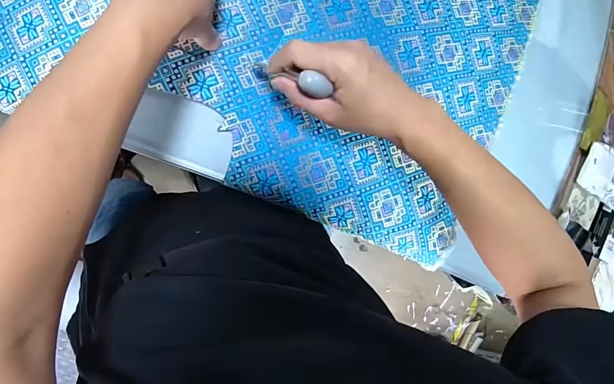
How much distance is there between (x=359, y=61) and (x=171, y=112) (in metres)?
0.21

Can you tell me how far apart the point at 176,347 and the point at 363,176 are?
0.32 m

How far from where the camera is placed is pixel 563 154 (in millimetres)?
629

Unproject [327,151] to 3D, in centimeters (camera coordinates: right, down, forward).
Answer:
(2.4, -4.6, 46.3)

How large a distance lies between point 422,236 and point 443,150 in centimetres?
20.3

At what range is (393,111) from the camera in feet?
1.14

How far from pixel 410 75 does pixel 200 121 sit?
0.26m

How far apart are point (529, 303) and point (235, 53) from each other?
0.39 metres

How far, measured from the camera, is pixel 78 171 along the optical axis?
187 millimetres

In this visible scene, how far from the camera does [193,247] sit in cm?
36.1

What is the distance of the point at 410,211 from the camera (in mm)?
511

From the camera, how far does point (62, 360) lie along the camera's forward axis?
0.24m

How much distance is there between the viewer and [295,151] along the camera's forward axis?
0.45 m

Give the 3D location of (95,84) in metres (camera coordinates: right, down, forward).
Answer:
(-0.115, -0.064, 0.198)

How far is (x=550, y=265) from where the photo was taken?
0.34 meters

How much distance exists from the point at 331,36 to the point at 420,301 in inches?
60.66

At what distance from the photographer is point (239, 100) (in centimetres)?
42.3

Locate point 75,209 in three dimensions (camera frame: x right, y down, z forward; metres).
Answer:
(-0.121, 0.006, 0.186)
